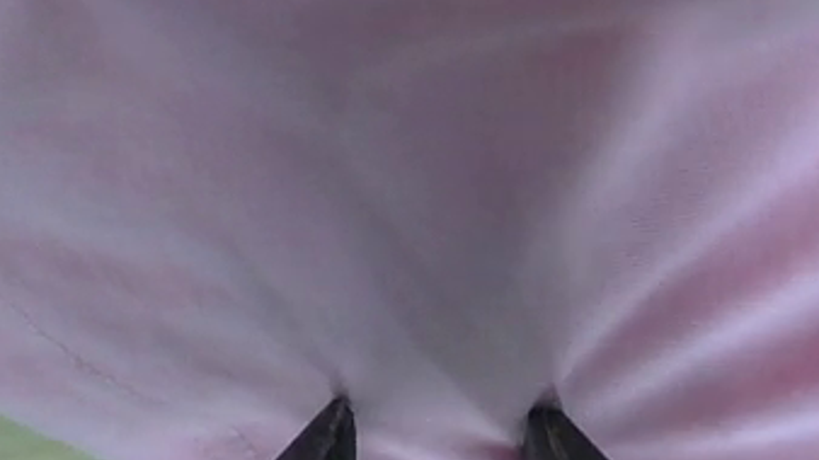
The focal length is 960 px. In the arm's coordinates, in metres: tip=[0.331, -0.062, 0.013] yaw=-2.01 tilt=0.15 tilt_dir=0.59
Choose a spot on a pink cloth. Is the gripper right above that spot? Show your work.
Pink cloth: pixel (752, 88)
Spot straight below the gripper: (447, 419)
Offset right in the image ≈ 0.035 m
Offset up in the image ≈ 0.060 m
Image right, in the arm's axes = (cos(yaw), sin(yaw)) = (cos(-2.01), sin(-2.01)) = (-0.425, -0.905)
Image up, in the arm's axes = (-sin(yaw), cos(yaw)) = (0.905, -0.425)
Move = offset right * image right + offset up * image up = 0.035 * (-0.425, -0.905) + 0.060 * (0.905, -0.425) = (0.039, -0.057) m
Target = tip + move = (0.331, -0.062) + (0.039, -0.057) = (0.370, -0.119) m
Length of the move = sqrt(0.039^2 + (-0.057)^2) = 0.069 m
Lined up (within 0.02 m)? 0.069 >= 0.02, so no
